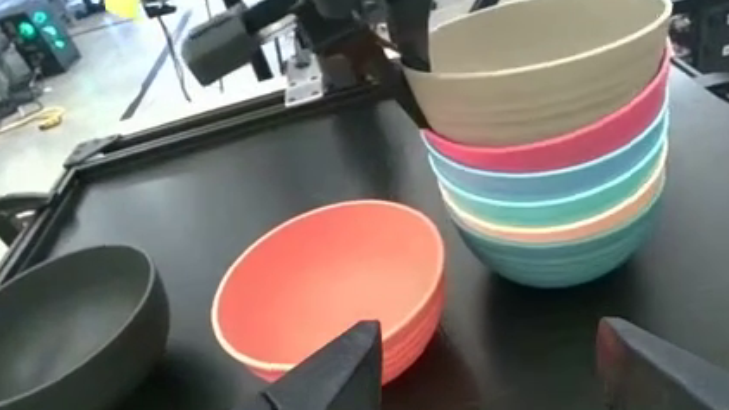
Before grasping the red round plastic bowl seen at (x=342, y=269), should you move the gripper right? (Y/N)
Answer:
N
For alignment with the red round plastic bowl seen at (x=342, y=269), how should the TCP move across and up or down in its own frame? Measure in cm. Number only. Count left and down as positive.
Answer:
(8.5, 10.0)
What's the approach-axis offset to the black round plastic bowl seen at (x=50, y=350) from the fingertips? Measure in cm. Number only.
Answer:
27.1
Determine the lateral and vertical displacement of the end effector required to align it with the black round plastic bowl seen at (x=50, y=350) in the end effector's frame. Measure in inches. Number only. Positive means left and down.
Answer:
(12.1, 6.2)
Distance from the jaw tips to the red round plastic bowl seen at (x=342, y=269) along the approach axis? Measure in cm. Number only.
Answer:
29.3
